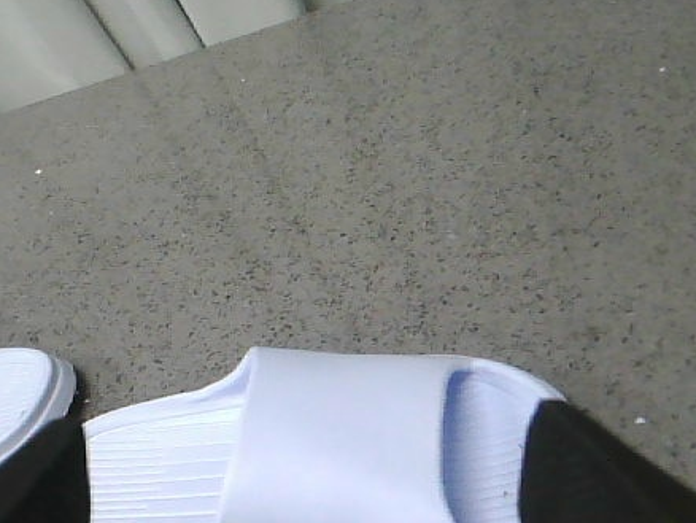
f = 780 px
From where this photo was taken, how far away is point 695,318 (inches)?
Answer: 12.7 inches
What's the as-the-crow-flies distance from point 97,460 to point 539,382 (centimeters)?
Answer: 20.0 centimeters
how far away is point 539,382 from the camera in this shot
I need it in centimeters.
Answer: 30.1 centimeters
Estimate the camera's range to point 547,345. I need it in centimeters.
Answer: 33.8 centimeters
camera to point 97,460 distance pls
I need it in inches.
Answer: 13.9 inches
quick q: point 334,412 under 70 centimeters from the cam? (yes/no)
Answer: Yes
